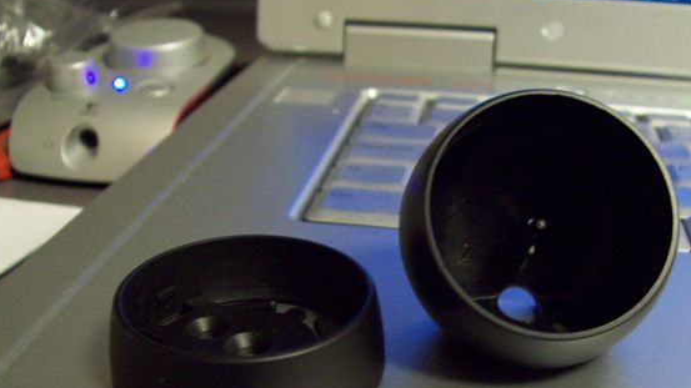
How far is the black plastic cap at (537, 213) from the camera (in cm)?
16.0
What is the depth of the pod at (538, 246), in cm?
16.0
